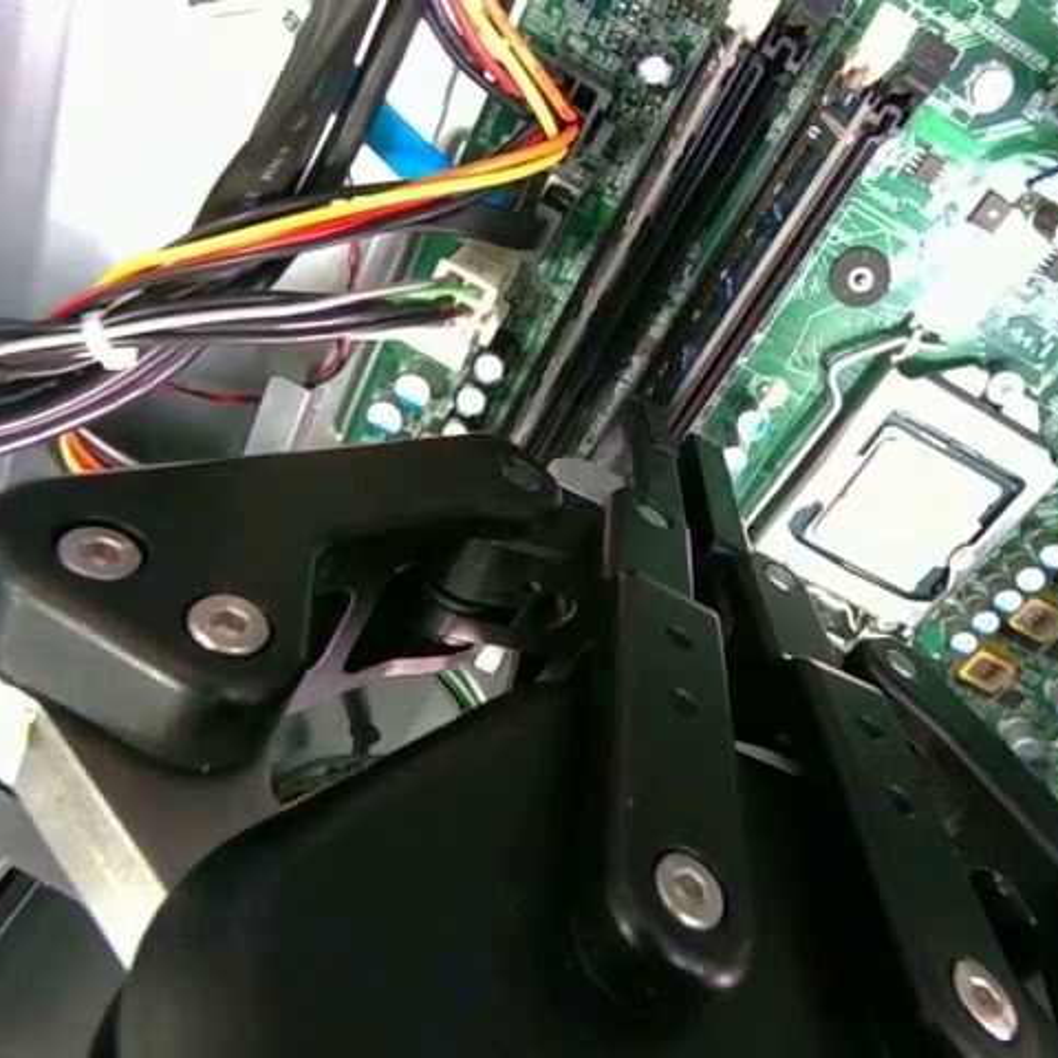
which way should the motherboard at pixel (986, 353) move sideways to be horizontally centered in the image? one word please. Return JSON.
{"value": "left"}
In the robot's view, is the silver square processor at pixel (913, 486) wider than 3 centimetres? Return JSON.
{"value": true}
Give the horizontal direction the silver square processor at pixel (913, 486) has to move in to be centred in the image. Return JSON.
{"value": "left"}
